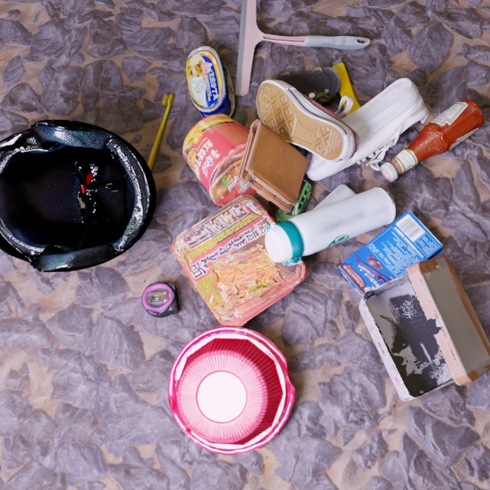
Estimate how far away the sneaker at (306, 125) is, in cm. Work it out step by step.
Edges: (257, 91), (352, 156)
True size parallel to the image plane ≈ 19.5 cm
Size in pixels = √((352 - 257)² + (156 - 91)²) = 115 px
Focal length ≈ 700 px
Distance = focal length · true size / size in pixels = 700 · 19.5 / 115 = 118.7 cm
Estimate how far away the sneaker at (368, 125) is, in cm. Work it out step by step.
Edges: (410, 79), (313, 180)
True size parallel to the image plane ≈ 24.6 cm
Size in pixels = √((410 - 313)² + (180 - 79)²) = 140 px
Distance = focal length · true size / size in pixels = 700 · 24.6 / 140 = 123.0 cm
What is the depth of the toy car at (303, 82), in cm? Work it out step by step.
Edges: (268, 78), (332, 67)
True size parallel to the image plane ≈ 11.9 cm
Size in pixels = √((332 - 268)² + (78 - 67)²) = 65 px
Distance = focal length · true size / size in pixels = 700 · 11.9 / 65 = 128.2 cm
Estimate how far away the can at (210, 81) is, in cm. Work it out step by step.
Edges: (201, 46), (218, 113)
True size parallel to the image plane ≈ 12.8 cm
Size in pixels = √((218 - 201)² + (113 - 46)²) = 69 px
Distance = focal length · true size / size in pixels = 700 · 12.8 / 69 = 129.9 cm
